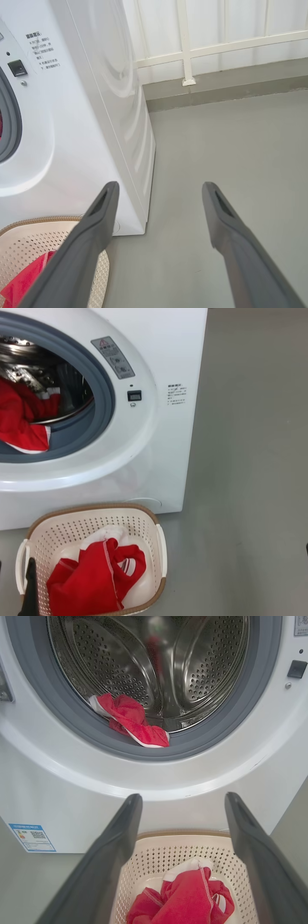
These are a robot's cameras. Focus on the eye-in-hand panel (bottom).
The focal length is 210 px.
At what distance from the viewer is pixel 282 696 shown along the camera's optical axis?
0.278 metres

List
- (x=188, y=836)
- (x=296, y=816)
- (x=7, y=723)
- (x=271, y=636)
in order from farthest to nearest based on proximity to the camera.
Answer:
(x=296, y=816), (x=188, y=836), (x=7, y=723), (x=271, y=636)

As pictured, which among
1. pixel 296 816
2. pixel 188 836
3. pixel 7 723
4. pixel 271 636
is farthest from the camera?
pixel 296 816

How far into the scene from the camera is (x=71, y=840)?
0.502 meters

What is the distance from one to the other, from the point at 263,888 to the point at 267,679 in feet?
0.951

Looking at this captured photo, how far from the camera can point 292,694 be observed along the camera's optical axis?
0.275 metres

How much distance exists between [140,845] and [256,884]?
408mm

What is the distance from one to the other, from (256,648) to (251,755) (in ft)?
0.540

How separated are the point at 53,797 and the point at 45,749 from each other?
9.7 cm

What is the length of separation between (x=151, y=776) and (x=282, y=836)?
18.04 inches

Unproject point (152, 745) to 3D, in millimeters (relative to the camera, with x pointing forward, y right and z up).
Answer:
(357, -1, 42)

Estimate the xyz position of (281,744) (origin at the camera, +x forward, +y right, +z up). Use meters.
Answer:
(0.310, 0.204, 0.040)

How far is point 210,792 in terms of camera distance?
1.272ft

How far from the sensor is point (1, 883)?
49.7 centimetres

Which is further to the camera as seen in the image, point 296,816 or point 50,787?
point 296,816

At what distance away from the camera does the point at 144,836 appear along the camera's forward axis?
0.443 m

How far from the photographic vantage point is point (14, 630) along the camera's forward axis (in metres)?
0.253

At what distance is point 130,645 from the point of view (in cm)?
50.7

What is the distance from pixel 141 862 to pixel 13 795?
0.939 ft

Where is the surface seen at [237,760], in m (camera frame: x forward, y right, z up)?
(0.348, 0.146, 0.016)

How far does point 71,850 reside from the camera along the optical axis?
1.748 feet

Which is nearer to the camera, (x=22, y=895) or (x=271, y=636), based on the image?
(x=271, y=636)
